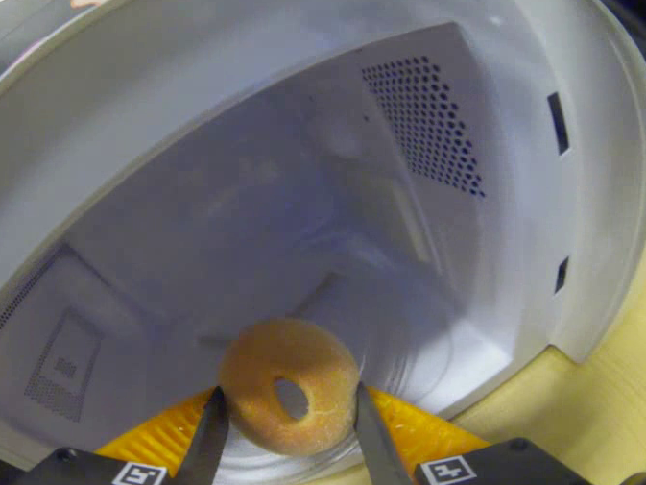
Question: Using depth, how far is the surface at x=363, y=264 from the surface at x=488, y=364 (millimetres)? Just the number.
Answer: 138

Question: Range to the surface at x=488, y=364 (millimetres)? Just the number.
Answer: 146

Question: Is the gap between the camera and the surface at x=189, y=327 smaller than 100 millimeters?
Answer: No.

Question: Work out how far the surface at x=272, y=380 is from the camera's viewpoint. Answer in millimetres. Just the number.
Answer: 119

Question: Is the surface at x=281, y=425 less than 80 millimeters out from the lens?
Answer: No.

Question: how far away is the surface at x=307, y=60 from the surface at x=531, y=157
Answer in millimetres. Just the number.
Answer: 74

